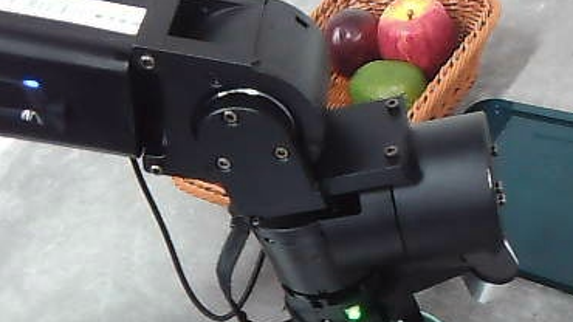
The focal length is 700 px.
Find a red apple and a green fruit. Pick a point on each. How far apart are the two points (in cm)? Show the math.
Red apple: at (417, 28), depth ≈ 60.5 cm
Green fruit: at (378, 79), depth ≈ 59.7 cm
Gap across the image ≈ 5.7 cm
Depth gap = 60.5 - 59.7 = 0.8 cm
Total distance = √(gap across the image² + depth gap²) = √(5.7² + 0.8²) = 5.8 cm
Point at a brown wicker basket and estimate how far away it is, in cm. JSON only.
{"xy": [474, 10], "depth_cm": 62.7}
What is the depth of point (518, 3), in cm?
70.9
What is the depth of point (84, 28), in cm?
24.4
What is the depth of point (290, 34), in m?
0.274
